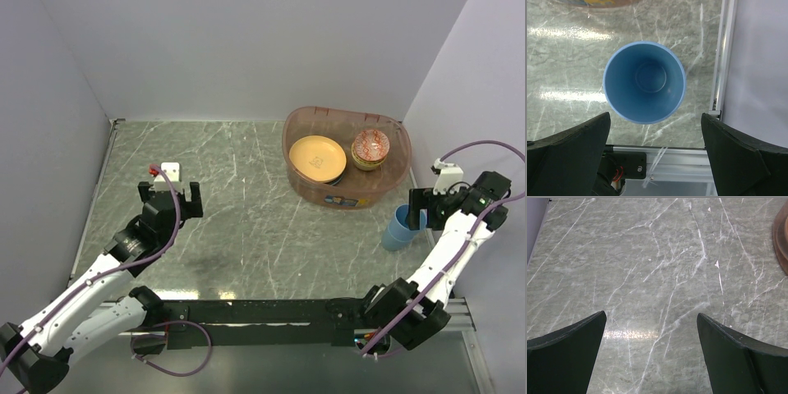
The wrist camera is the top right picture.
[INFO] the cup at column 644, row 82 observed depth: 29.8 centimetres
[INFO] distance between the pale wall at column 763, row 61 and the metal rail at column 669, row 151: 26.7 centimetres
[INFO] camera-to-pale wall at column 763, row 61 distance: 26.5 centimetres
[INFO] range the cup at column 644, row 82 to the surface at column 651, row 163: 21.2 centimetres
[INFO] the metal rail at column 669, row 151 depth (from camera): 38.1 centimetres
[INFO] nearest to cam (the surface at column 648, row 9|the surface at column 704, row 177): the surface at column 648, row 9
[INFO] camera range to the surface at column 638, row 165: 38.1 centimetres
